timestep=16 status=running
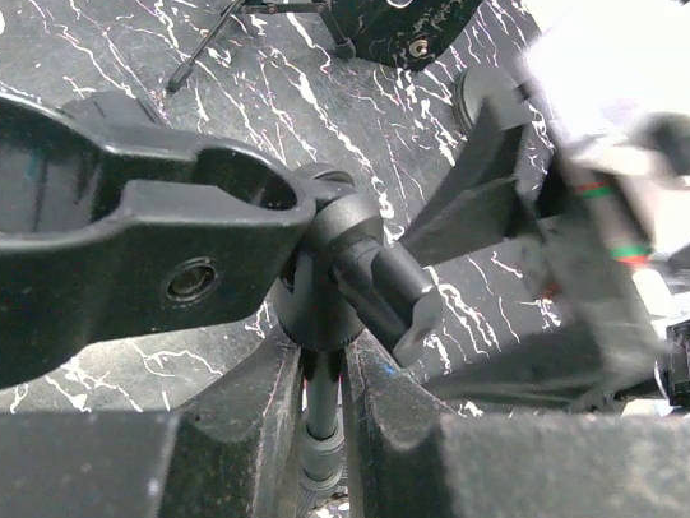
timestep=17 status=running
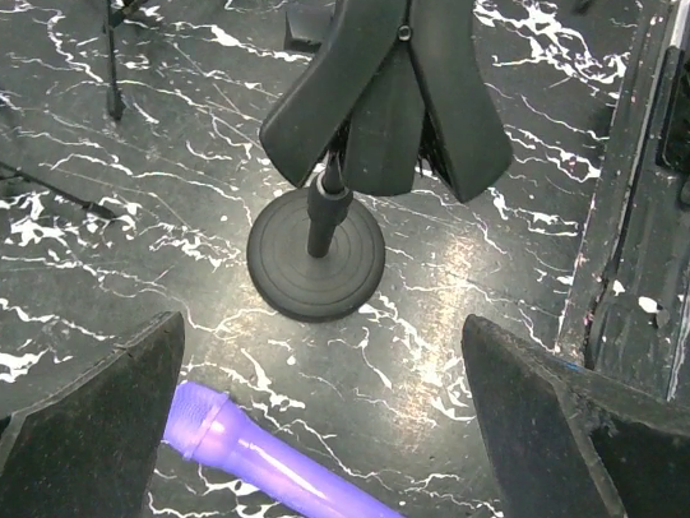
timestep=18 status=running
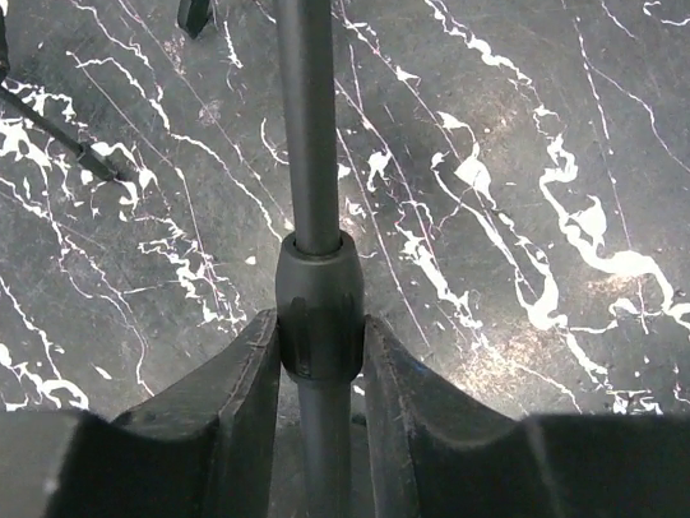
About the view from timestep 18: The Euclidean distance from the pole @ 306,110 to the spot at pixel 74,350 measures 0.23m.
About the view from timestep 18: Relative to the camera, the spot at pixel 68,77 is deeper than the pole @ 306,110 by 0.17m.
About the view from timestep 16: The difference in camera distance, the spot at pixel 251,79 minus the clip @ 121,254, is 0.35m.
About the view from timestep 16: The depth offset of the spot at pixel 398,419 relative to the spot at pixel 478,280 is -0.43m.
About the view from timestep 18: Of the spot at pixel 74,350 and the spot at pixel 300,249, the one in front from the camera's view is the spot at pixel 300,249.
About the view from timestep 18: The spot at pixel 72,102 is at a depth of 0.27m.
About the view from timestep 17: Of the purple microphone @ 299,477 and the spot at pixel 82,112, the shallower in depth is the purple microphone @ 299,477.
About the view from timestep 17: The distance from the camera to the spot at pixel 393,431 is 0.38m.
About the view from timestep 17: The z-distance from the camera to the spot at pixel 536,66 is 0.47m.
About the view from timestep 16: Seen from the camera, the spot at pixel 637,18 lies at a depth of 0.12m.
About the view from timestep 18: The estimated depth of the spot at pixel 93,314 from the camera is 0.27m.
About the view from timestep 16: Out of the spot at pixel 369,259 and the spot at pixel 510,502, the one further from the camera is the spot at pixel 369,259.
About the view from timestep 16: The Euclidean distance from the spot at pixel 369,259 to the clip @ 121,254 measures 0.04m.
